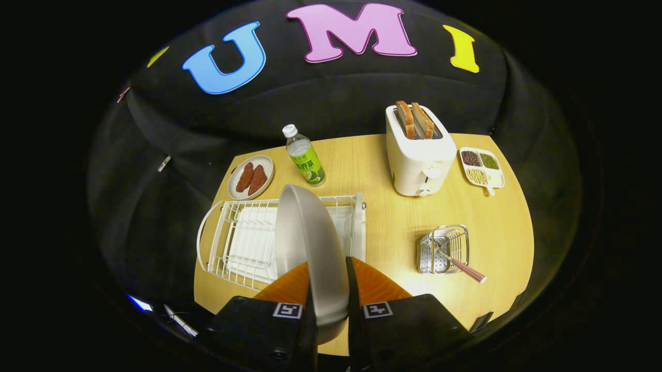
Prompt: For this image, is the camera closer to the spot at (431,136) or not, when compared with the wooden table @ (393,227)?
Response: yes

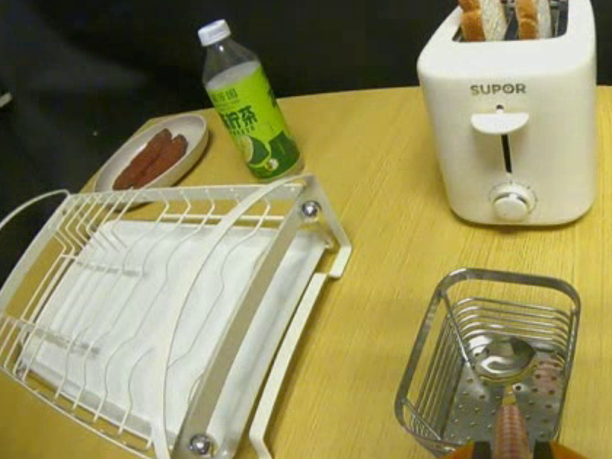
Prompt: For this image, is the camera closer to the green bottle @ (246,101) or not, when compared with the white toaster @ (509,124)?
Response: no

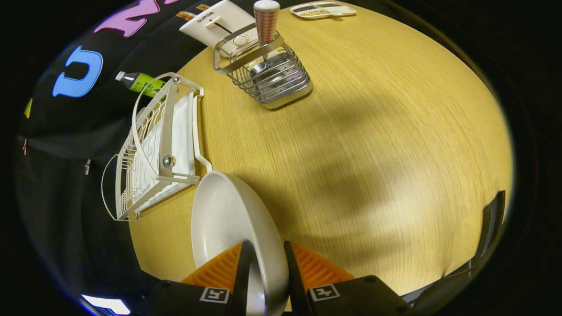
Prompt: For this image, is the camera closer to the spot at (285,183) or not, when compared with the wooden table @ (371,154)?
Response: no

